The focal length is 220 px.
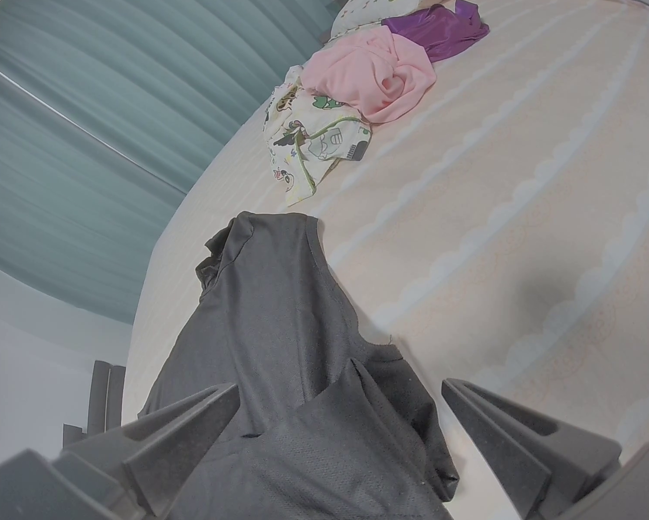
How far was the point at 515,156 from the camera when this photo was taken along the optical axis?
140mm

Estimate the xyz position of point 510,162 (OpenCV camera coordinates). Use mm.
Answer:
(149, -81, 141)

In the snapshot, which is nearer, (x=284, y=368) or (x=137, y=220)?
(x=284, y=368)

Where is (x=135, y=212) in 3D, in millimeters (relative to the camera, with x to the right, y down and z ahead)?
(-1406, -371, 1376)

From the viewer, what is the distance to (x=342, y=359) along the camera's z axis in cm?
15.8

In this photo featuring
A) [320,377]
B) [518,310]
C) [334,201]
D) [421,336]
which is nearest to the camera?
[518,310]

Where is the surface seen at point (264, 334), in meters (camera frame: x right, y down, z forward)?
(-0.063, 0.077, 0.224)

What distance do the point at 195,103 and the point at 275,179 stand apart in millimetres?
1306

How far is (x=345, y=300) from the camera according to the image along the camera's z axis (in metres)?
0.181

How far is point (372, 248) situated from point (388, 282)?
0.037 m

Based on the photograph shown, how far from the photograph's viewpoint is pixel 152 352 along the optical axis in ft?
1.554

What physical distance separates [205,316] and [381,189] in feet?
1.008

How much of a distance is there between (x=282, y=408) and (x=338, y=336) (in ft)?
0.272

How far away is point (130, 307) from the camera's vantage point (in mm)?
1848

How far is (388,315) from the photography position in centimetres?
15.7

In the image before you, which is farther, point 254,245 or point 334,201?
point 254,245

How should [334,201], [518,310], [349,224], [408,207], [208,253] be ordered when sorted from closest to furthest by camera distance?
1. [518,310]
2. [408,207]
3. [349,224]
4. [334,201]
5. [208,253]

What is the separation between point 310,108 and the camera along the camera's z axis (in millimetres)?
283

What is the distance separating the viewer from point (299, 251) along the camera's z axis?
0.227m

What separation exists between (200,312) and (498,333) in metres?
0.386

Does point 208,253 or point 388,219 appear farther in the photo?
point 208,253

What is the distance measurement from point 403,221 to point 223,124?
1548 mm

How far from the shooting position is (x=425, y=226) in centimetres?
16.9
